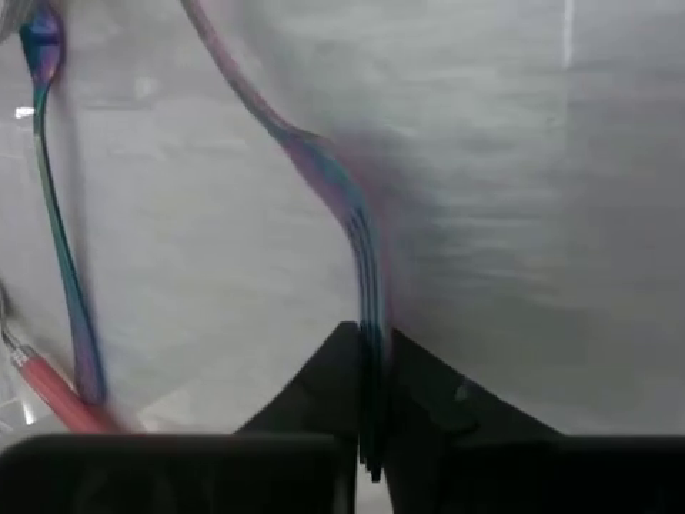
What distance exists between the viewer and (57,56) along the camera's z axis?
0.464ft

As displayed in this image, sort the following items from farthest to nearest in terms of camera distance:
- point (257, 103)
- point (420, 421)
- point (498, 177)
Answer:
point (257, 103), point (498, 177), point (420, 421)

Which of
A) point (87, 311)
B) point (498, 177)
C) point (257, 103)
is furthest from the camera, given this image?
point (87, 311)

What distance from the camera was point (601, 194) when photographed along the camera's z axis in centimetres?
8.2

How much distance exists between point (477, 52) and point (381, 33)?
20 mm

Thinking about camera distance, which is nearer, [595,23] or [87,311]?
[595,23]

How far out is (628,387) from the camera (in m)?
0.09

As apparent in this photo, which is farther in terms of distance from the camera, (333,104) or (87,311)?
(87,311)

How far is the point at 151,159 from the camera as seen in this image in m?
0.14

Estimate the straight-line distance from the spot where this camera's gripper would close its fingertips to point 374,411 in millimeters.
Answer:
20

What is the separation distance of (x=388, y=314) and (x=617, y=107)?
61mm

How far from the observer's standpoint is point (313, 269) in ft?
0.39

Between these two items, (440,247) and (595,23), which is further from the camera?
(440,247)

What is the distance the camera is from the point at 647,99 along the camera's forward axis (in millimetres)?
75

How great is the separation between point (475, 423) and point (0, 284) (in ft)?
0.82

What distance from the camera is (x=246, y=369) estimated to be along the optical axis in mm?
143

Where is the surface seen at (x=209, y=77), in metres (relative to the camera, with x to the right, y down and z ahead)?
(-0.035, -0.047, 0.118)

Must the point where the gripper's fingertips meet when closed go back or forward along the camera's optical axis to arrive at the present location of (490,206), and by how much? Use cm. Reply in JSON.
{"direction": "back", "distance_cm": 1.8}

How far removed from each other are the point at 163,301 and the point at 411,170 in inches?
3.99

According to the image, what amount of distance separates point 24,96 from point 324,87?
5.20 inches

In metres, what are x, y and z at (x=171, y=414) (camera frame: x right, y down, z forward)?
(-0.066, 0.061, 0.173)

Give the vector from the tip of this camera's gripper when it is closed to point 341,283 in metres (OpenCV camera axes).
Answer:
(-0.004, -0.013, 0.006)

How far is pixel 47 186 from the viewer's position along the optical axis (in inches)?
6.51

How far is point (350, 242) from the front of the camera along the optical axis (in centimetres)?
10.7

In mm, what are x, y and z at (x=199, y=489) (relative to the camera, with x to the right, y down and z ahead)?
(-11, 18, 35)

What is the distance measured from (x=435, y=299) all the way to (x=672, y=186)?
4.7 centimetres

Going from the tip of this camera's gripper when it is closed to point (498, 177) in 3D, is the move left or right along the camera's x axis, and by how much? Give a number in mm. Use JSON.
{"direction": "right", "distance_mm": 26}
